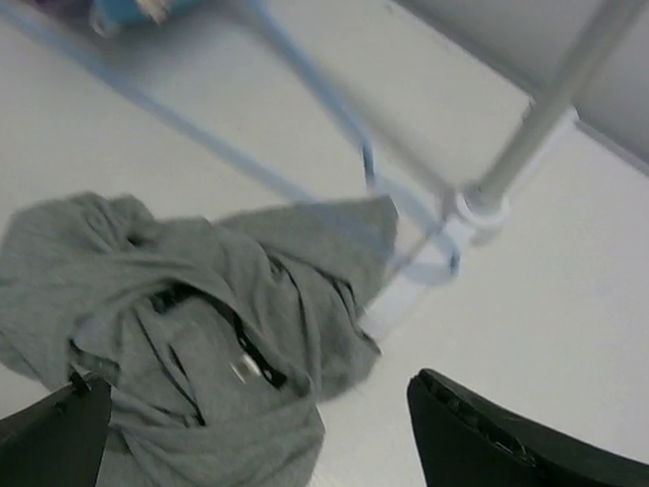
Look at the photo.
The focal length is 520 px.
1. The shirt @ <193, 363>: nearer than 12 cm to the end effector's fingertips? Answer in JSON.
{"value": false}
